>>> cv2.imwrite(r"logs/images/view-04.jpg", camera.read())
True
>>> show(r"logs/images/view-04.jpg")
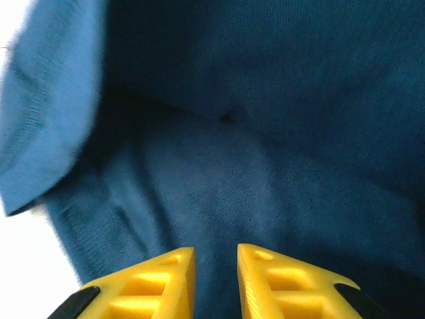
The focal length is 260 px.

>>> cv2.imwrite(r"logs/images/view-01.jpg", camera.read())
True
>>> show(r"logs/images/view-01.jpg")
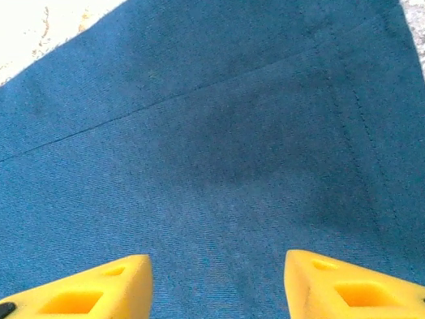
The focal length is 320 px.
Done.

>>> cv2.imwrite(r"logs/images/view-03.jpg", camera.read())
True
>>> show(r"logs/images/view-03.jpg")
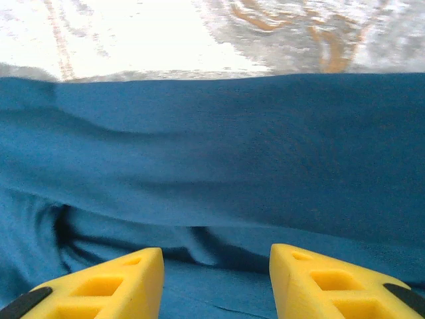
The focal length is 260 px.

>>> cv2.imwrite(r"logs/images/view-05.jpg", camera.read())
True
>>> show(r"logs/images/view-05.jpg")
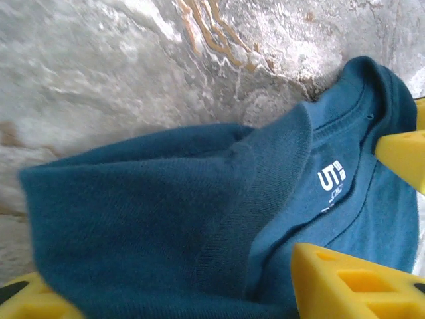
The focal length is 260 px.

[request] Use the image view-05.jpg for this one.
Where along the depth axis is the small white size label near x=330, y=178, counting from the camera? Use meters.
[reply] 0.140
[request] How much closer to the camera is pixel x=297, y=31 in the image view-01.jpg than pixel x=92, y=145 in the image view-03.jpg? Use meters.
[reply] 0.054
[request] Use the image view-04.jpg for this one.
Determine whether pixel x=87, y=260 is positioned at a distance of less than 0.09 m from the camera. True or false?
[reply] false
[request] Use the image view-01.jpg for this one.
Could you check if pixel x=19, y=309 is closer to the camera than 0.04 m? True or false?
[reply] false
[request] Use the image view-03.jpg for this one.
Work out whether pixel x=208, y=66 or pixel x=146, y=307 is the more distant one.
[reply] pixel x=208, y=66
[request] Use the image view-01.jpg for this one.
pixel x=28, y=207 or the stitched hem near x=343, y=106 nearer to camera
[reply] stitched hem near x=343, y=106
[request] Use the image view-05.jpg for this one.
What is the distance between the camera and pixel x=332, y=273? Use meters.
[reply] 0.068
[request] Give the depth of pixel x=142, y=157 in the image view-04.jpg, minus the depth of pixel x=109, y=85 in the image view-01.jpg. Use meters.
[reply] 0.027
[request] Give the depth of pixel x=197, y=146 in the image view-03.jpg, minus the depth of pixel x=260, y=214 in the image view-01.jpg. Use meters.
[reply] 0.029
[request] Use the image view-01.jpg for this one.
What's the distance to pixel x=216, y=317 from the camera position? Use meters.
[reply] 0.127
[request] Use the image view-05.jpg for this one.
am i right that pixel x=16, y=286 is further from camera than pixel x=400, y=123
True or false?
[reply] false
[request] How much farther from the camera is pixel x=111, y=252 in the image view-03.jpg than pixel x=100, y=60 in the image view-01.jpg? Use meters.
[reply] 0.045
